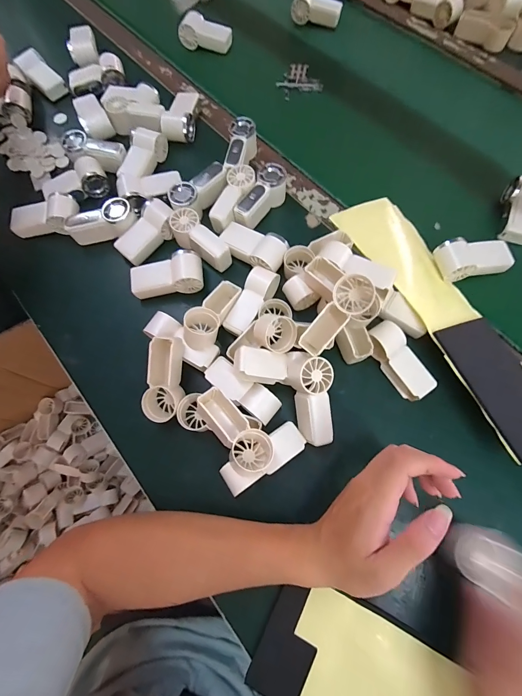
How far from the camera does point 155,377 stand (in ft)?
1.190

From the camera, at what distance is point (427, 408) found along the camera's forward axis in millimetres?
369

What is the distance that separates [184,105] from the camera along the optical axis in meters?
0.522

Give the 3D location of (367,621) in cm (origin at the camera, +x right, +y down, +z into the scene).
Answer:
(10.4, 26.6, 31.1)

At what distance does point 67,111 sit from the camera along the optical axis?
575mm

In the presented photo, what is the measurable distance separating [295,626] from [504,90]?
844 mm

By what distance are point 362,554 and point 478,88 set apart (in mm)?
757

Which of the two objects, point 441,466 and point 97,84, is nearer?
point 441,466

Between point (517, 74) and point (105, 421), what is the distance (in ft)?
2.867

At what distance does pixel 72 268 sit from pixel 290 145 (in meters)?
0.419

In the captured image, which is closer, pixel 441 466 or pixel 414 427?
pixel 441 466

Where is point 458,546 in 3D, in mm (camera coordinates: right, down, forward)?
(179, 180, 289)

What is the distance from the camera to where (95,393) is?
0.412m

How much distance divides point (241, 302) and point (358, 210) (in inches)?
9.09

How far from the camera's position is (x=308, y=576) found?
0.884 feet

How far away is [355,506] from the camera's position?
254mm

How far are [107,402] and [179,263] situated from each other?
0.201m

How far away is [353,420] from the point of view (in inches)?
15.17

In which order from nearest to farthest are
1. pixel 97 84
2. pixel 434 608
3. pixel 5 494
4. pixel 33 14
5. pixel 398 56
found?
pixel 434 608
pixel 97 84
pixel 398 56
pixel 5 494
pixel 33 14

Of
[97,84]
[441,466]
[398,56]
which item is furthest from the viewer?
[398,56]

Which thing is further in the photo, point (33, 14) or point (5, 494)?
point (33, 14)

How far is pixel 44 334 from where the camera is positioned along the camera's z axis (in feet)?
1.375

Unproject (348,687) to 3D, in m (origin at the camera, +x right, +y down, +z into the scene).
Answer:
(0.080, 0.311, 0.293)
